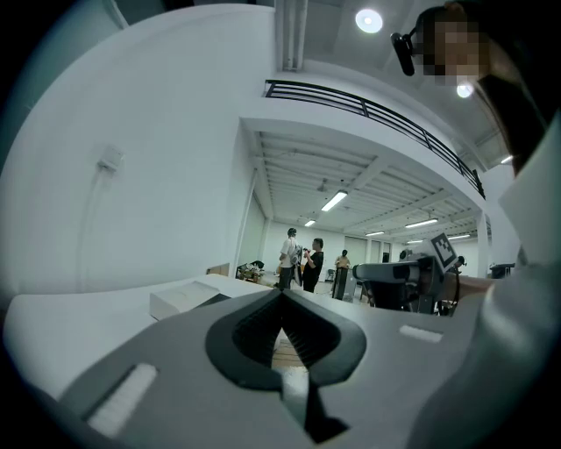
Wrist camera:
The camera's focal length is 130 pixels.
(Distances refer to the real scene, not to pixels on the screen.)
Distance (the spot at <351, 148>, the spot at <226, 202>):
1669 mm
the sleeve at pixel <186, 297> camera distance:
361 mm
